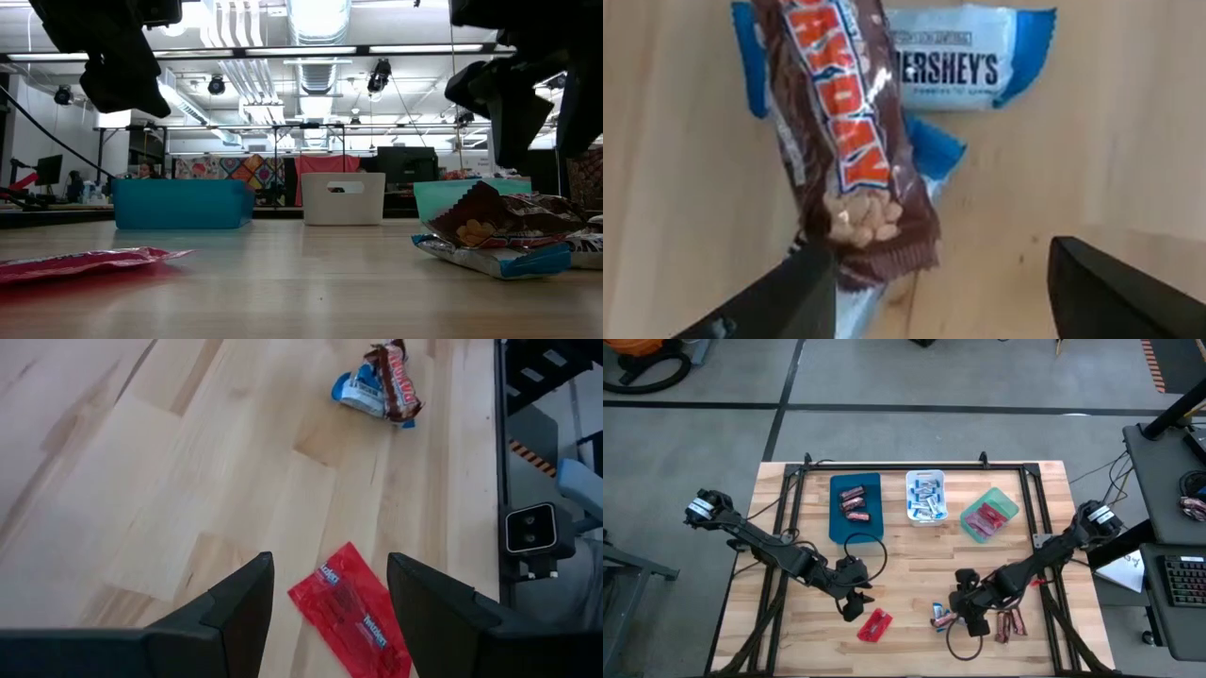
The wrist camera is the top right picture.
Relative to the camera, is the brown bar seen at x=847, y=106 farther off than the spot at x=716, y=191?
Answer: No.
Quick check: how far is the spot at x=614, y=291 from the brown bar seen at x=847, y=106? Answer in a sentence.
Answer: The vector from the spot at x=614, y=291 to the brown bar seen at x=847, y=106 has a length of 0.095 meters.
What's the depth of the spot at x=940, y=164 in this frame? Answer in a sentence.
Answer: The spot at x=940, y=164 has a depth from the camera of 0.155 meters.
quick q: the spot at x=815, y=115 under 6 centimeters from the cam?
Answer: No.
